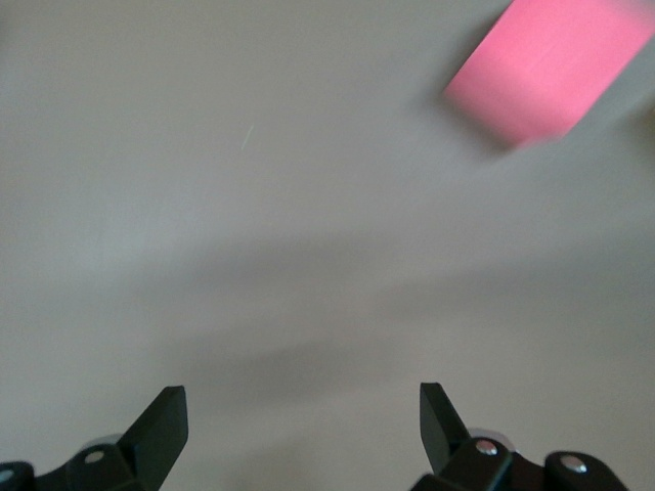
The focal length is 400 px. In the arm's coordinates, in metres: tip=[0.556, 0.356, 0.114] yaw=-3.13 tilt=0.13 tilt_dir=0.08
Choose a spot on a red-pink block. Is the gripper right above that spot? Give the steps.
Red-pink block: pixel (551, 55)
Spot straight below the gripper: (333, 311)
Offset right in the picture ≈ 0.117 m
Offset up in the picture ≈ 0.149 m
Picture right, in the arm's axes = (cos(yaw), sin(yaw)) = (cos(-3.13), sin(-3.13)) = (-1.000, -0.012)
Picture up, in the arm's axes = (-sin(yaw), cos(yaw)) = (0.012, -1.000)
Move = offset right * picture right + offset up * picture up = 0.117 * (-1.000, -0.012) + 0.149 * (0.012, -1.000) = (-0.115, -0.150) m
New position = tip + move = (0.556, 0.356) + (-0.115, -0.150) = (0.441, 0.206) m
Distance to move = sqrt((-0.115)^2 + (-0.150)^2) = 0.189 m
Lined up (within 0.02 m)? 0.189 >= 0.02, so no
